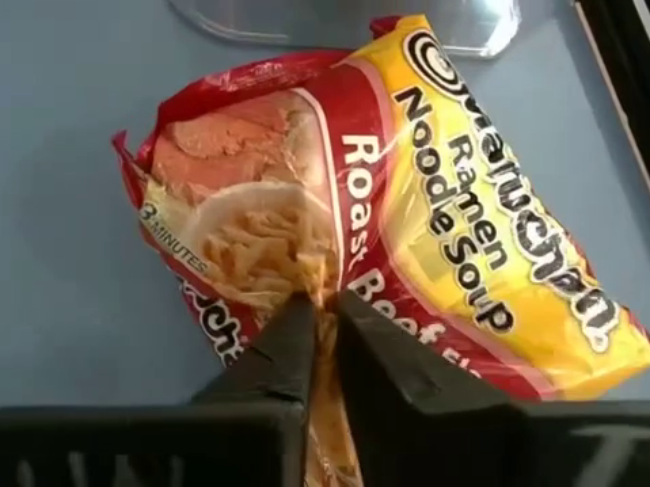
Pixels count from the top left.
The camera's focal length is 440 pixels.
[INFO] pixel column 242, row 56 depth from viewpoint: 14cm
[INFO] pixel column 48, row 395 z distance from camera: 10cm
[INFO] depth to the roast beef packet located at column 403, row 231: 11cm
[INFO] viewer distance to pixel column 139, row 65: 13cm
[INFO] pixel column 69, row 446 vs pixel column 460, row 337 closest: pixel column 69, row 446
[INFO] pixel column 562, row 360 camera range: 11cm
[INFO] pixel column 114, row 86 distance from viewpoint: 12cm
